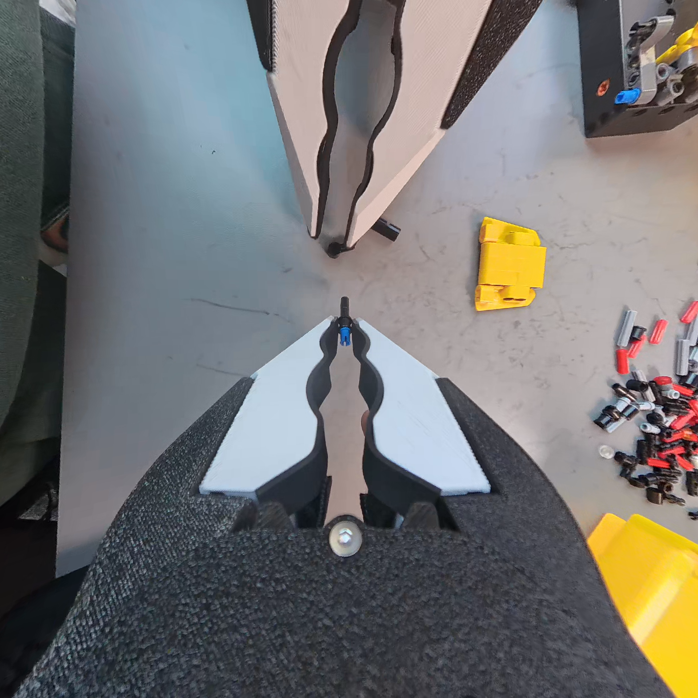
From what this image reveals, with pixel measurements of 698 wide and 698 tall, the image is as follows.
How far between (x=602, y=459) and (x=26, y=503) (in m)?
0.391

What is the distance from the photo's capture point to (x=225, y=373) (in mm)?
168

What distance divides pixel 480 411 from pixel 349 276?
4.44 inches

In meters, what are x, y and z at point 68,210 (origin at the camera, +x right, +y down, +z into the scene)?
(-0.150, -0.074, 0.157)

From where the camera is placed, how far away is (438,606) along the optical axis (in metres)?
0.044

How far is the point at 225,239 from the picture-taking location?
0.163m

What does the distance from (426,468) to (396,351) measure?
0.048 metres

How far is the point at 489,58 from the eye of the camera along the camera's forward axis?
0.307 feet

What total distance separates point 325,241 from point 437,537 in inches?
6.01

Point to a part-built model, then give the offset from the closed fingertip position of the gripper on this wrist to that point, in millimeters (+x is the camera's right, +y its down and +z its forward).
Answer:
[638,83], offset (145, -119, -6)

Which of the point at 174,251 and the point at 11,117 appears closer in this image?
the point at 11,117

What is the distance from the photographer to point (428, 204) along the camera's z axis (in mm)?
172

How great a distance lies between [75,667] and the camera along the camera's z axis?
0.041 meters

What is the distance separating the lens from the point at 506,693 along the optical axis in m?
0.037

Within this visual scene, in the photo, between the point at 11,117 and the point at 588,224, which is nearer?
the point at 11,117

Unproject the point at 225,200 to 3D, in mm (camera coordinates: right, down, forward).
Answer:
(-68, -81, 161)

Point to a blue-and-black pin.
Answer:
(344, 328)

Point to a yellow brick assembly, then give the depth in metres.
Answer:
(510, 264), 0.171 metres

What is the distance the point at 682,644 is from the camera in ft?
0.677

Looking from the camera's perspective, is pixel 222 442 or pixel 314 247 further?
pixel 314 247

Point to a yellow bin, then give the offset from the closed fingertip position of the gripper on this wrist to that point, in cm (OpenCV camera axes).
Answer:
(657, 604), offset (15.3, 14.1, -0.8)

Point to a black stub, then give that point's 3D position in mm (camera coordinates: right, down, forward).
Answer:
[386, 229], at (21, -68, 166)
